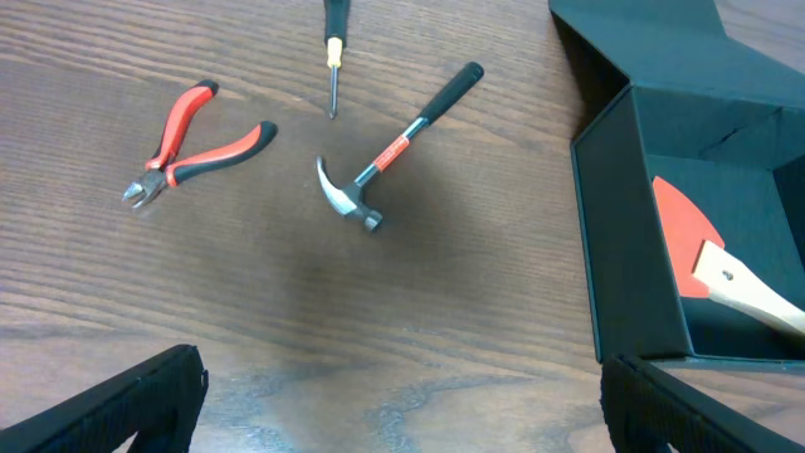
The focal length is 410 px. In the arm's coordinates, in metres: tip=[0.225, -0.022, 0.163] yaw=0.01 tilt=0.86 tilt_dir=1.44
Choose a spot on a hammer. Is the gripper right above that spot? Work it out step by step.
Hammer: at (345, 199)
Spot straight below the gripper: (359, 386)
Offset right in the image ~ -0.016 m
Offset up in the image ~ 0.123 m
Image right, in the arm's axes = (cos(yaw), sin(yaw)) = (cos(0.01), sin(0.01)) = (1.000, 0.010)
Image up, in the arm's axes = (-sin(yaw), cos(yaw)) = (-0.010, 1.000)
Move = offset right * image right + offset up * image up = -0.016 * (1.000, 0.010) + 0.123 * (-0.010, 1.000) = (-0.017, 0.123) m
Target = tip + move = (0.225, -0.022) + (-0.017, 0.123) = (0.208, 0.101) m
Distance to move = sqrt((-0.017)**2 + 0.123**2) = 0.124 m
Lined up (within 0.02 m)? 0.124 >= 0.02, so no
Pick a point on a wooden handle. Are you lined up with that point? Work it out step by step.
Wooden handle: at (738, 290)
Spot straight below the gripper: (359, 386)
Offset right in the image ~ 0.279 m
Offset up in the image ~ 0.068 m
Image right, in the arm's axes = (cos(yaw), sin(yaw)) = (cos(0.01), sin(0.01)) = (1.000, 0.010)
Image up, in the arm's axes = (-sin(yaw), cos(yaw)) = (-0.010, 1.000)
Move = offset right * image right + offset up * image up = 0.279 * (1.000, 0.010) + 0.068 * (-0.010, 1.000) = (0.278, 0.071) m
Target = tip + move = (0.225, -0.022) + (0.278, 0.071) = (0.503, 0.049) m
Distance to move = sqrt(0.278**2 + 0.071**2) = 0.287 m
Lined up (within 0.02 m)? 0.287 >= 0.02, so no
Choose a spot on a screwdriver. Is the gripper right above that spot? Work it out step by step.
Screwdriver: at (336, 32)
Spot straight below the gripper: (359, 386)
Offset right in the image ~ -0.033 m
Offset up in the image ~ 0.278 m
Image right, in the arm's axes = (cos(yaw), sin(yaw)) = (cos(0.01), sin(0.01)) = (1.000, 0.010)
Image up, in the arm's axes = (-sin(yaw), cos(yaw)) = (-0.010, 1.000)
Move = offset right * image right + offset up * image up = -0.033 * (1.000, 0.010) + 0.278 * (-0.010, 1.000) = (-0.036, 0.278) m
Target = tip + move = (0.225, -0.022) + (-0.036, 0.278) = (0.189, 0.256) m
Distance to move = sqrt((-0.036)**2 + 0.278**2) = 0.280 m
Lined up (within 0.02 m)? 0.280 >= 0.02, so no
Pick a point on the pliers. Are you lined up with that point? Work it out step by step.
Pliers: at (166, 171)
Spot straight below the gripper: (359, 386)
Offset right in the image ~ -0.139 m
Offset up in the image ~ 0.135 m
Image right, in the arm's axes = (cos(yaw), sin(yaw)) = (cos(0.01), sin(0.01)) = (1.000, 0.010)
Image up, in the arm's axes = (-sin(yaw), cos(yaw)) = (-0.010, 1.000)
Move = offset right * image right + offset up * image up = -0.139 * (1.000, 0.010) + 0.135 * (-0.010, 1.000) = (-0.140, 0.134) m
Target = tip + move = (0.225, -0.022) + (-0.140, 0.134) = (0.085, 0.112) m
Distance to move = sqrt((-0.140)**2 + 0.134**2) = 0.194 m
Lined up (within 0.02 m)? 0.194 >= 0.02, so no
